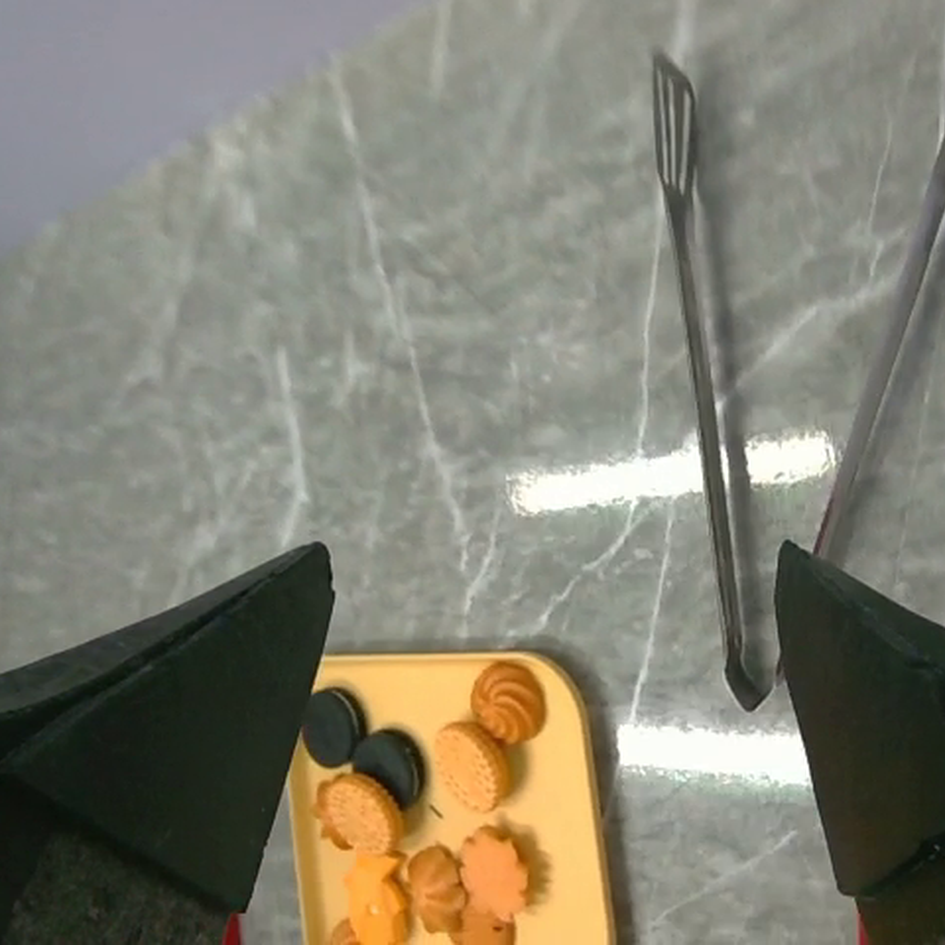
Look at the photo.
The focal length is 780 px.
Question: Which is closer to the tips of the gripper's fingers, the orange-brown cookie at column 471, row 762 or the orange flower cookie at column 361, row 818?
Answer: The orange-brown cookie.

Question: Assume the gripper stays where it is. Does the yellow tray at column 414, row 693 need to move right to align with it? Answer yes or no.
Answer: Yes.

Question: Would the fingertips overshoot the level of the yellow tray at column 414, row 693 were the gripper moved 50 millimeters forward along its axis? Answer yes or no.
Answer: No.

